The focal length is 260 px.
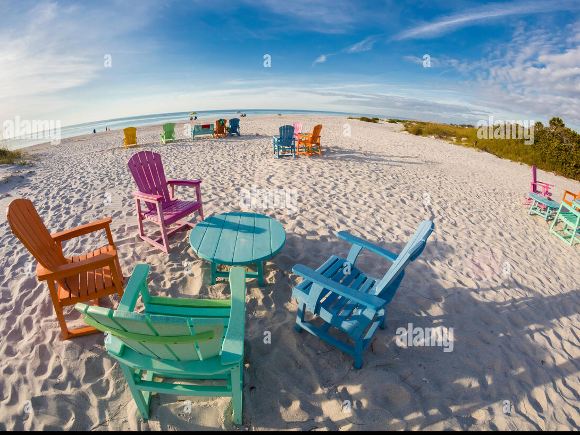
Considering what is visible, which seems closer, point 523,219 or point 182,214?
point 182,214

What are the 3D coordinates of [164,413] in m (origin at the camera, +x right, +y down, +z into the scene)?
(-0.84, 1.31, 1.65)

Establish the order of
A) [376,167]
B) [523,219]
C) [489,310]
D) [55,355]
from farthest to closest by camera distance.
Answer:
1. [376,167]
2. [523,219]
3. [489,310]
4. [55,355]

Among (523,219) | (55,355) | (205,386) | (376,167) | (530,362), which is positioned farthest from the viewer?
(376,167)

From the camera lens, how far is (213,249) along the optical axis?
2.42 meters

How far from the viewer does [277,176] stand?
256 inches

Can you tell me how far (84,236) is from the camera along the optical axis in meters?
3.48

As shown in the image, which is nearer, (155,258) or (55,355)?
(55,355)

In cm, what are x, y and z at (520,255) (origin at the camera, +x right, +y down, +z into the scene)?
(347, 58, 430)

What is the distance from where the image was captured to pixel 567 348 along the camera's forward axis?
8.69 feet

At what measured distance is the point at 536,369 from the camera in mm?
2331

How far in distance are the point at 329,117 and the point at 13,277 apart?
102 ft

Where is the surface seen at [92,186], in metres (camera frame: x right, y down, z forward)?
(-4.31, -0.67, 5.39)

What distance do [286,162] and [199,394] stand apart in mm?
6919

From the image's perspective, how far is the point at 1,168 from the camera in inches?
264

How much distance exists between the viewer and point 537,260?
4.27m

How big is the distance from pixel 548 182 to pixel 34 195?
15491mm

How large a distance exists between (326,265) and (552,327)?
245cm

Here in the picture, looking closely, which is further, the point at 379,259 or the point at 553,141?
the point at 553,141

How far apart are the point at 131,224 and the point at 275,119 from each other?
25402 millimetres

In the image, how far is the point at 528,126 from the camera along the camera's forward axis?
14.3 m

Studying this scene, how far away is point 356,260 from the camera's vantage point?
136 inches
